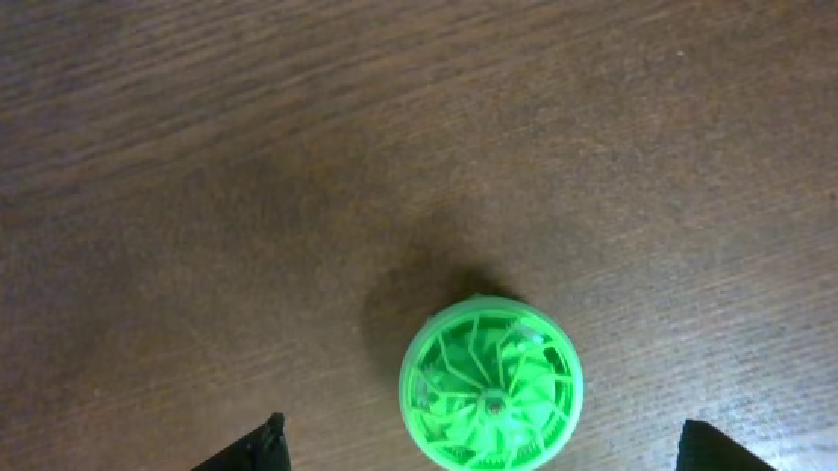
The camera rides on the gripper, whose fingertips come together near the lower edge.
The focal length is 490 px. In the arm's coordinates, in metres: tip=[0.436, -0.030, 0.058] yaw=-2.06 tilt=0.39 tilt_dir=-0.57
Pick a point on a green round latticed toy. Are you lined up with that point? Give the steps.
Green round latticed toy: at (491, 385)
Spot straight below the gripper: (467, 395)
Gap right in the image: about 0.007 m
Gap up in the image: about 0.002 m
Image right, in the arm's axes = (cos(yaw), sin(yaw)) = (cos(-2.06), sin(-2.06)) = (-0.470, -0.883)
Image up, in the arm's axes = (-sin(yaw), cos(yaw)) = (0.883, -0.470)
Move = gap right * image right + gap up * image up = 0.007 * (-0.470, -0.883) + 0.002 * (0.883, -0.470) = (-0.002, -0.007) m
Goal = tip + move = (0.436, -0.030) + (-0.002, -0.007) = (0.434, -0.037) m
Length of the move = sqrt((-0.002)^2 + (-0.007)^2) = 0.007 m
Lined up (within 0.02 m)? 0.007 < 0.02, so yes
